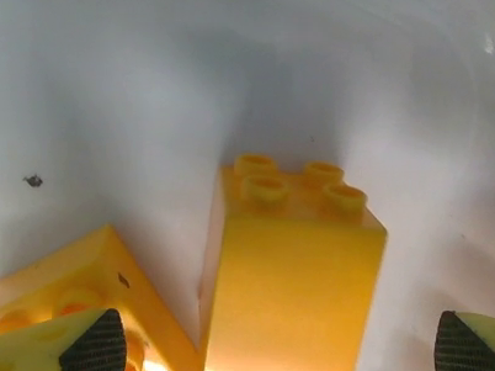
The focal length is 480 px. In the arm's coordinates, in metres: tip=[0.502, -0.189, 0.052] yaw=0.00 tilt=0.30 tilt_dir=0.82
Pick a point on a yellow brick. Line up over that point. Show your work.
Yellow brick: at (293, 255)
Where the gripper would land: (279, 335)
Gap right in the picture ~ 0.002 m
Gap up in the picture ~ 0.018 m
Picture right, in the arm's axes = (cos(yaw), sin(yaw)) = (cos(0.00), sin(0.00)) = (1.000, 0.000)
Picture up, in the arm's axes = (-sin(yaw), cos(yaw)) = (0.000, 1.000)
Move = gap right * picture right + gap up * picture up = 0.002 * (1.000, 0.000) + 0.018 * (0.000, 1.000) = (0.002, 0.018) m
Goal = tip + move = (0.502, -0.189) + (0.002, 0.018) = (0.504, -0.171) m
Distance to move = sqrt(0.002**2 + 0.018**2) = 0.018 m
Lined up already (within 0.02 m)? 0.018 < 0.02, so yes
